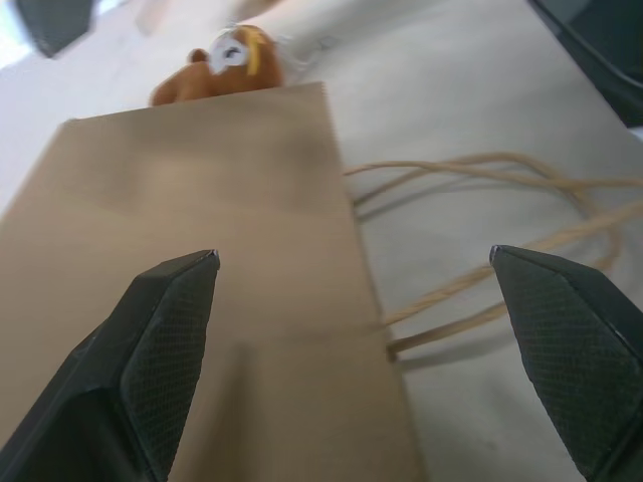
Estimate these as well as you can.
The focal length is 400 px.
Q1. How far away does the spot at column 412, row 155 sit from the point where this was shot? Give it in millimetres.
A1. Around 178 millimetres.

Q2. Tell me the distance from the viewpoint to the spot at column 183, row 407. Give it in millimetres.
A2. About 76 millimetres.

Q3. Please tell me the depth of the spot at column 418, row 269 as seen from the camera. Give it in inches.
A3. Somewhere near 5.4 inches.

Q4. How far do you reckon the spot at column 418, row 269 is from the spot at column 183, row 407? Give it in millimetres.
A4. My estimate is 90 millimetres.

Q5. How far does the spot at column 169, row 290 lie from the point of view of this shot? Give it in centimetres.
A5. Depth: 7.2 centimetres.

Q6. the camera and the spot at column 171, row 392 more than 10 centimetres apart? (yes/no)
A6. no

